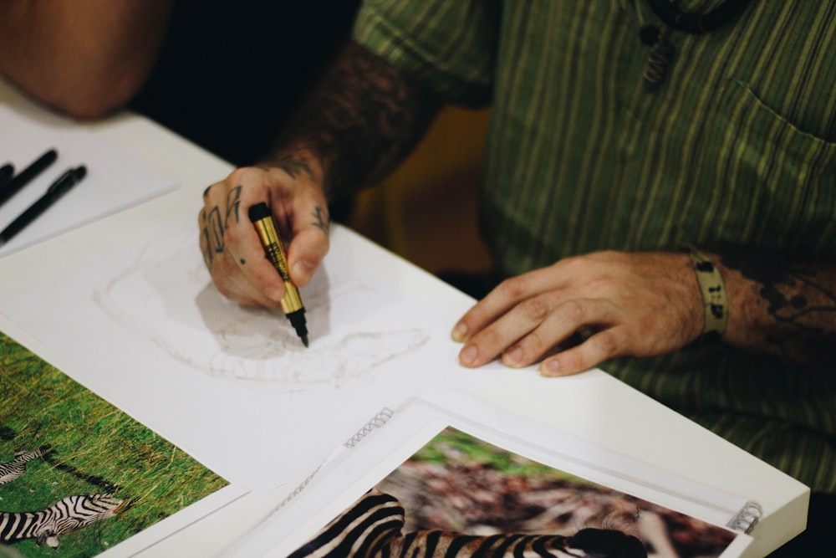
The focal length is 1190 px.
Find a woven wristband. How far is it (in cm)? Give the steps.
Pixel: (711, 295)
Endpoints: (700, 252), (719, 338)
Size in pixels = √((719 − 700)² + (338 − 252)²) = 88 px
Physical size ≈ 6.6 cm
Depth = focal length × physical size ÷ size in pixels = 1190 × 6.6 ÷ 88 = 89.2 cm
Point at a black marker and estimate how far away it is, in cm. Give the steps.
Pixel: (281, 267)
Endpoints: (257, 203), (306, 345)
Size in pixels = √((306 − 257)² + (345 − 203)²) = 150 px
Physical size ≈ 10.5 cm
Depth = focal length × physical size ÷ size in pixels = 1190 × 10.5 ÷ 150 = 83.3 cm
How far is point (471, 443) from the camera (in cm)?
73.6
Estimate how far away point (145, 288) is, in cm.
86.2
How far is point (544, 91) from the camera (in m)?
1.028
